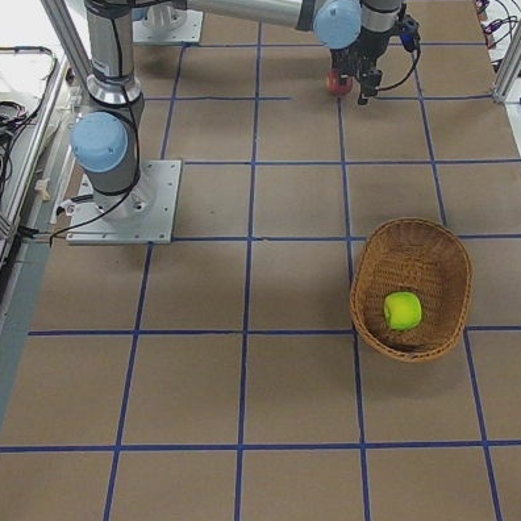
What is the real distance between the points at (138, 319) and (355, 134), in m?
0.758
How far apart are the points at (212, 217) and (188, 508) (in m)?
0.654
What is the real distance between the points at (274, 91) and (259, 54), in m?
0.168
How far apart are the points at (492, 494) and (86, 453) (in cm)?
78.1
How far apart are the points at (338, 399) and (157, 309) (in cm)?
44.9
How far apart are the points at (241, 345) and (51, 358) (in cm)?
40.5
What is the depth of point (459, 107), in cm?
139.8
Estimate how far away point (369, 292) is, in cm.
108.7
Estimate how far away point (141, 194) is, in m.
1.166
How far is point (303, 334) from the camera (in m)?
1.060
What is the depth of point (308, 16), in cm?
76.7
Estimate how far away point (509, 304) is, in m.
1.090
